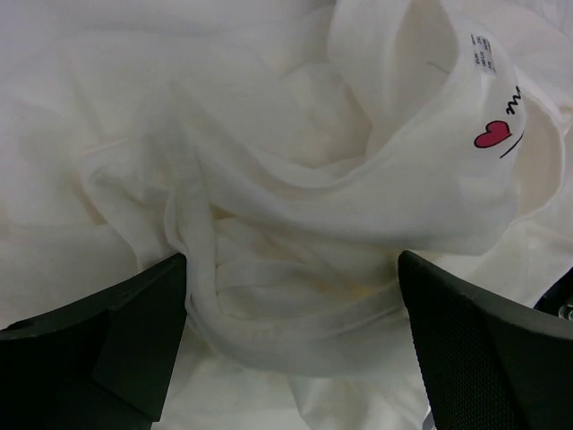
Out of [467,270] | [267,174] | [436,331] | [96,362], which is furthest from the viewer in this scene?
[467,270]

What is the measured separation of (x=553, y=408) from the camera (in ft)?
0.20

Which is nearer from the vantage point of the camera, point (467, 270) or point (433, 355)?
point (433, 355)

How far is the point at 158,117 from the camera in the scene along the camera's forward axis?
0.13m

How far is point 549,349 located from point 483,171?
0.08m

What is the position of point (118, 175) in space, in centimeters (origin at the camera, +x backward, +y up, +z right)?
(-12.9, 1.5, -6.4)

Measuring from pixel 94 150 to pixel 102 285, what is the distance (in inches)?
2.01

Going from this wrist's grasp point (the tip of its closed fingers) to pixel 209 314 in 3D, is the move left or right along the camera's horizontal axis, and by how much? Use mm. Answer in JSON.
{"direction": "left", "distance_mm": 32}

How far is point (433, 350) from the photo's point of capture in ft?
0.37

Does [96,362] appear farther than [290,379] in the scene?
No

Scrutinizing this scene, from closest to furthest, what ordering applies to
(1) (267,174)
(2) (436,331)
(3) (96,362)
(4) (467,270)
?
(3) (96,362) → (2) (436,331) → (1) (267,174) → (4) (467,270)

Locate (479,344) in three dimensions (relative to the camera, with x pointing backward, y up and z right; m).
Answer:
(-0.084, -0.031, 0.045)

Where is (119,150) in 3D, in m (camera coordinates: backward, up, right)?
(-0.131, 0.024, -0.065)

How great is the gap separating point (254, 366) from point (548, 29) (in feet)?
0.65

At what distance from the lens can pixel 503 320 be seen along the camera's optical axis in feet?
0.25

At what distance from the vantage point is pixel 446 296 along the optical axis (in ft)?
0.34

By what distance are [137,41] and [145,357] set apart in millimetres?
116

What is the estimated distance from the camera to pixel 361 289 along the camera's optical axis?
13.9cm

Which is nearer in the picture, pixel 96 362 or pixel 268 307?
pixel 96 362

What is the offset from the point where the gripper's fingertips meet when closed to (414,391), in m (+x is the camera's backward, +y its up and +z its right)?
(-0.004, -0.058, 0.053)

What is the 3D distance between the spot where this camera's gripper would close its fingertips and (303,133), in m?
0.06

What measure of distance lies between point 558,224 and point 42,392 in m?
0.25

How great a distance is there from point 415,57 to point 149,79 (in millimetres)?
102

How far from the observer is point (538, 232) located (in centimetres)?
20.5

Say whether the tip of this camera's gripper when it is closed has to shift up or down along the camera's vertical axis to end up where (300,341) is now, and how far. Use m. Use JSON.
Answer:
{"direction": "down", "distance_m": 0.028}

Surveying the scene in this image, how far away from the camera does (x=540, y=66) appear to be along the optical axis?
15.7 cm

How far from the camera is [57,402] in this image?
69mm
